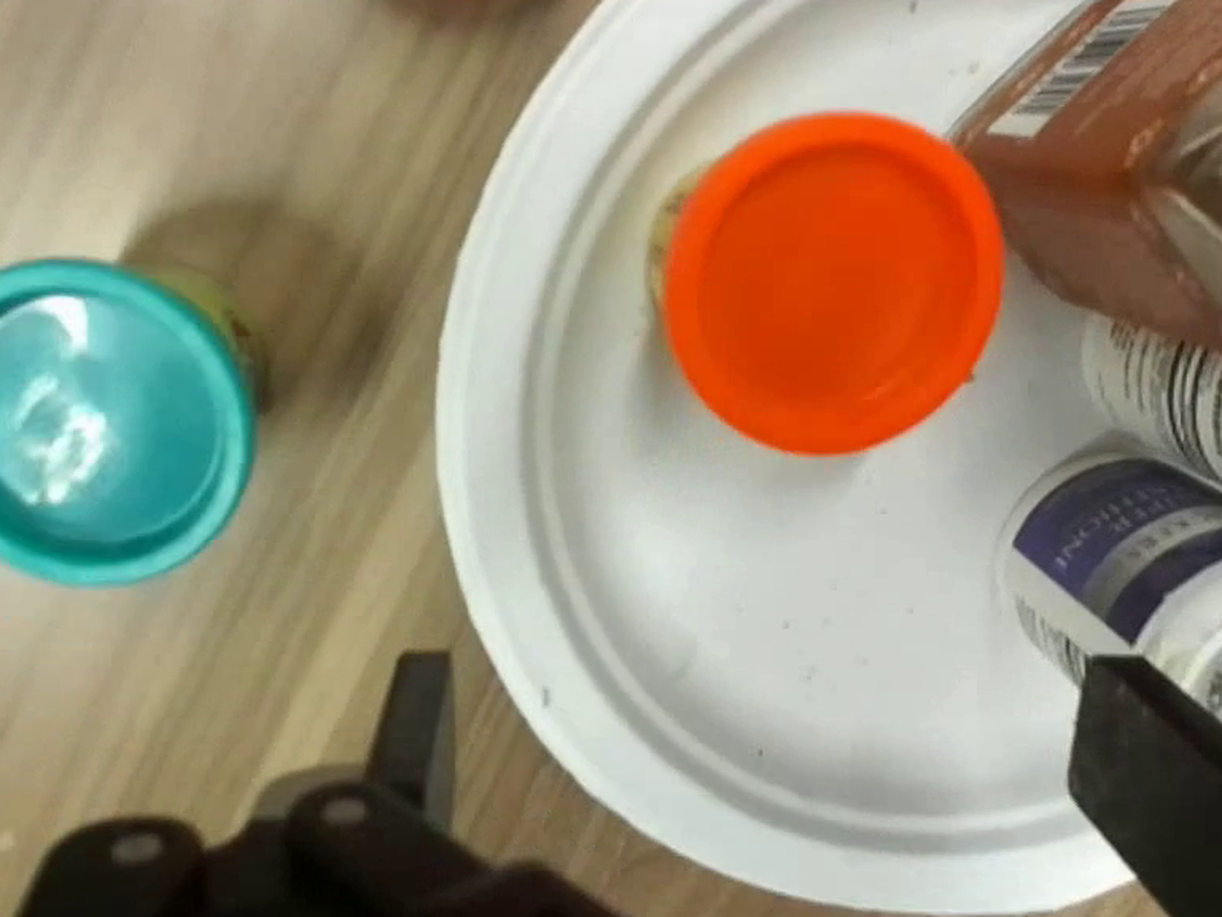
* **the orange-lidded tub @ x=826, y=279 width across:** 0.05 metres
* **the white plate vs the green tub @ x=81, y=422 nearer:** the green tub
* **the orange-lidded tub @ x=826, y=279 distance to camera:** 0.17 metres
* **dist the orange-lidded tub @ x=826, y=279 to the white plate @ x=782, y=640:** 0.10 metres
